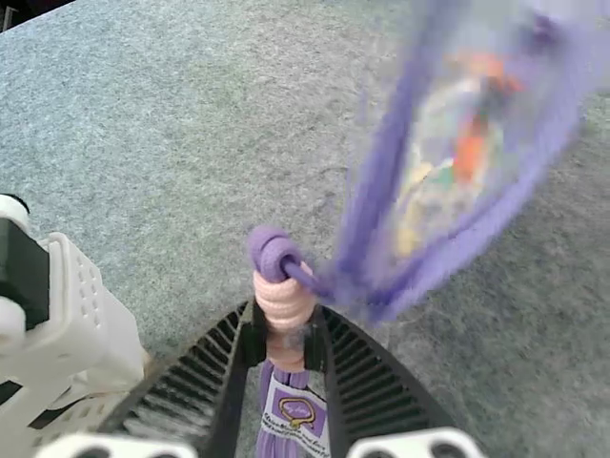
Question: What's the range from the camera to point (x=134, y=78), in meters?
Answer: 0.427 m, roughly.

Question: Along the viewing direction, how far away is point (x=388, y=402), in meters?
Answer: Approximately 0.087 m.

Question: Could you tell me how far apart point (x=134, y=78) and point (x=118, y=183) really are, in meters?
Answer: It's about 0.142 m.

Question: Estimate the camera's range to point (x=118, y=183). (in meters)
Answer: Maybe 0.343 m.

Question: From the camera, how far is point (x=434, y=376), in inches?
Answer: About 9.2 in from the camera.

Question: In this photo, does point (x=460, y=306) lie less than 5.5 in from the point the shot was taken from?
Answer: No

